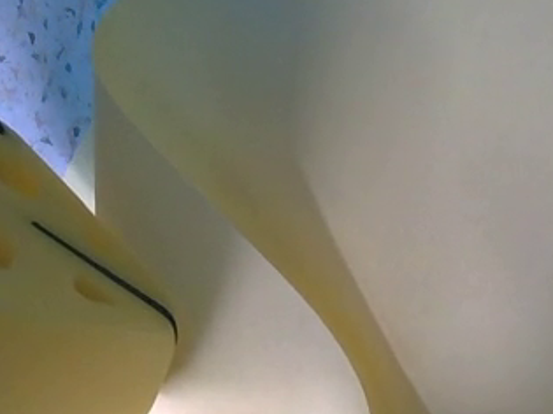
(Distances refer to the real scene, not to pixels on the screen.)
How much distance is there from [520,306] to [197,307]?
53 millimetres

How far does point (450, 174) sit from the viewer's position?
0.274 ft

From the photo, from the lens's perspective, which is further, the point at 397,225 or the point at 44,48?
the point at 44,48

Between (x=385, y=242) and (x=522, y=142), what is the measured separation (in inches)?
0.85

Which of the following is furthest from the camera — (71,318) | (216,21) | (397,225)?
(216,21)

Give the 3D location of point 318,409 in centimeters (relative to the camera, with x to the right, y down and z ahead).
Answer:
(0.6, 2.9, 9.5)

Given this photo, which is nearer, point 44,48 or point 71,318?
point 71,318

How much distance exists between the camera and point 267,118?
0.336ft

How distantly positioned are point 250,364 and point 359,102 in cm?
4.2

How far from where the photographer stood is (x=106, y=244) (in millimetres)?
92

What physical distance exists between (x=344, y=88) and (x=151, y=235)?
0.144 feet

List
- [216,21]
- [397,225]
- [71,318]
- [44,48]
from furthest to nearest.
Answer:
[44,48]
[216,21]
[397,225]
[71,318]

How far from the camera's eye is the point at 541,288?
2.99 inches

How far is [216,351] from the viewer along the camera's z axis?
0.353 feet

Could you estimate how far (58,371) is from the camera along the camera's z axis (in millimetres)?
69

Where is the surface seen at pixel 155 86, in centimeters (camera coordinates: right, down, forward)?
(-2.0, -1.9, 11.8)

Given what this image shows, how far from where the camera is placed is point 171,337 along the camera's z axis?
0.279 feet

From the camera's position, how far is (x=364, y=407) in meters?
0.090

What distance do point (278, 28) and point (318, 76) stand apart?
1.0 centimetres

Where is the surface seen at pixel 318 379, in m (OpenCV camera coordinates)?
(0.006, 0.024, 0.095)

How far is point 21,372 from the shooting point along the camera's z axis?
0.065 m

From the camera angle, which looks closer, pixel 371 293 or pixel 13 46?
pixel 371 293
